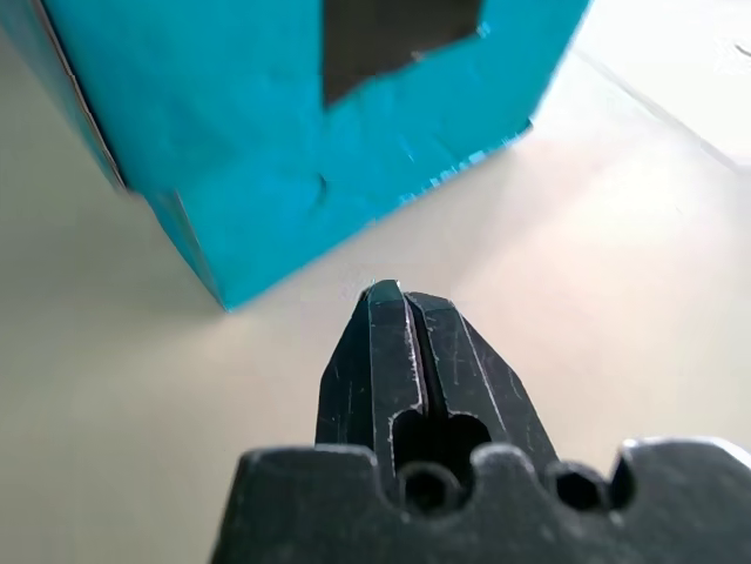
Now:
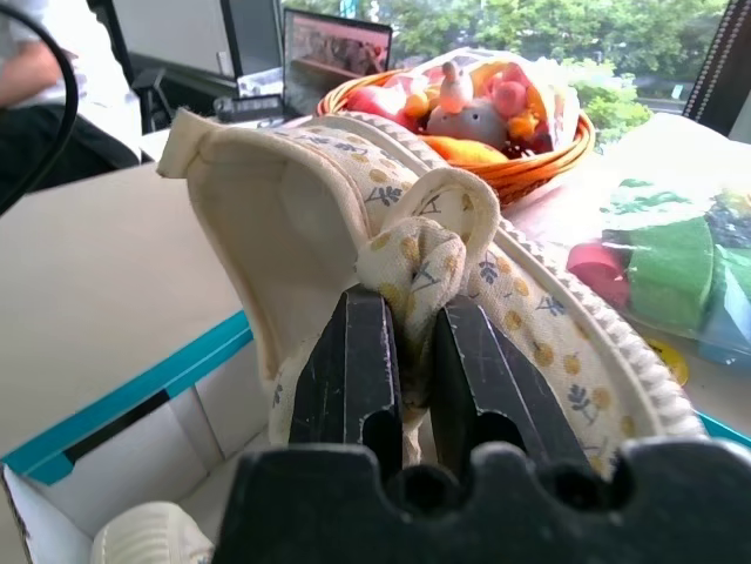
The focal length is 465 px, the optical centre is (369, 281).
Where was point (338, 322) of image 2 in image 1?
on the gripper
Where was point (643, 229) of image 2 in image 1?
out of view
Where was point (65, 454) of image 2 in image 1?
out of view
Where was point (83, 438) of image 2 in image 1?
out of view
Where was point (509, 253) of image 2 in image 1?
out of view
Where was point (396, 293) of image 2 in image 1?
moved
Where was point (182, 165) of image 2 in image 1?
out of view
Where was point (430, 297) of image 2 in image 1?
moved
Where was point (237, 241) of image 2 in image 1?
out of view
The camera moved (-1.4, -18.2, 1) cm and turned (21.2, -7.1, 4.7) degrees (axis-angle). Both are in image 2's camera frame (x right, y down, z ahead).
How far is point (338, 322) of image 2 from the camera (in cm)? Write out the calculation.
In image 1: it moves with the camera, so can't triangulate
Estimated depth: about 7.8 cm
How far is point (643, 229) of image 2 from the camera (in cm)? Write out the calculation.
In image 1: out of view, so can't triangulate
Estimated depth: about 30.5 cm
